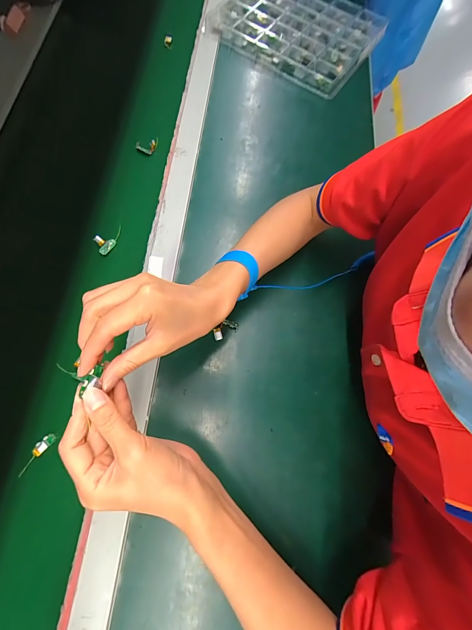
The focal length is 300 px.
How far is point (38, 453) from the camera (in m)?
0.353
